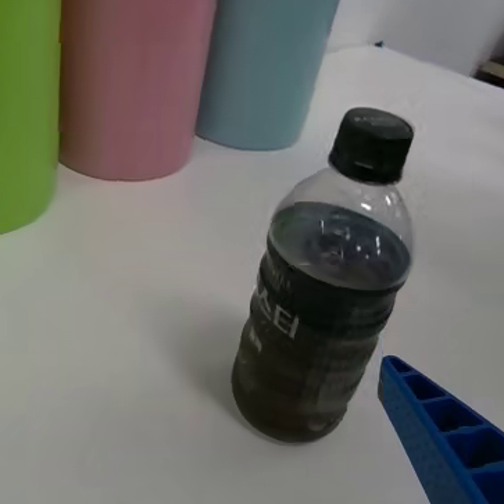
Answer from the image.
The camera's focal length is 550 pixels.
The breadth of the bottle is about 2.5 inches.
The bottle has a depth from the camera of 9.8 inches.
